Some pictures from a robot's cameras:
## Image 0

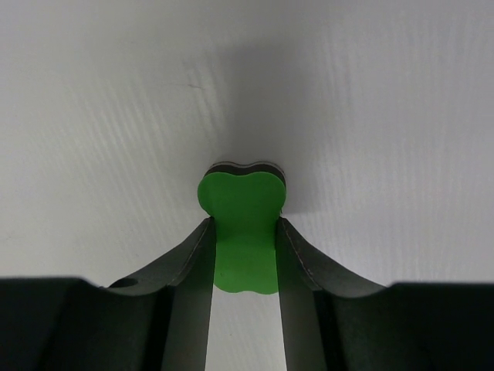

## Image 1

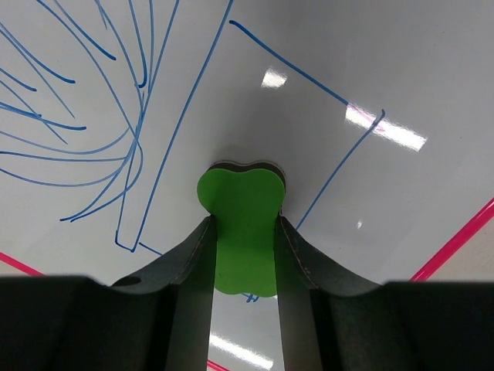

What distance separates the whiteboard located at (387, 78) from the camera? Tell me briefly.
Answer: The scene depth at the whiteboard located at (387, 78) is 0.126m.
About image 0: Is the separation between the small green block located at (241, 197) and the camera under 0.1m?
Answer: No
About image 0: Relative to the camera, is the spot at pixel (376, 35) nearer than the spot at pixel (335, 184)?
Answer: Yes
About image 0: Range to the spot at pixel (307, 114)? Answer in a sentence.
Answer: The spot at pixel (307, 114) has a depth from the camera of 0.134m.
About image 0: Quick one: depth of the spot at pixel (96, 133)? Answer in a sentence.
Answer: In camera coordinates, the spot at pixel (96, 133) has a depth of 0.147m.
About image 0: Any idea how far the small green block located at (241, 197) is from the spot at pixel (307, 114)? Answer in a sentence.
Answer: Measured in 3D, the distance from the small green block located at (241, 197) to the spot at pixel (307, 114) is 0.048m.
